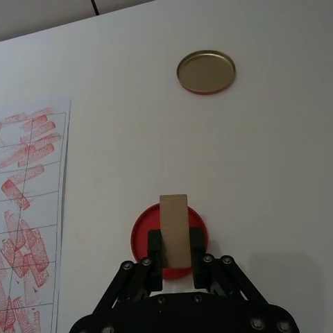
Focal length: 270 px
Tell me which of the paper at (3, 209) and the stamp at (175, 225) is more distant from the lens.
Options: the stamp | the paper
the paper

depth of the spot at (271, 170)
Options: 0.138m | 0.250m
0.250m

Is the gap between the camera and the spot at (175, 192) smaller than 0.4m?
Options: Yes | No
Yes

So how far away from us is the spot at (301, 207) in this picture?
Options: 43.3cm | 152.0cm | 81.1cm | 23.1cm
23.1cm

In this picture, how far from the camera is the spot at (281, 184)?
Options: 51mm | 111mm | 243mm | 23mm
243mm

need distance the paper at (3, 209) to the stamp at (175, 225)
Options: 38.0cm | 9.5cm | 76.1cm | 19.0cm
19.0cm

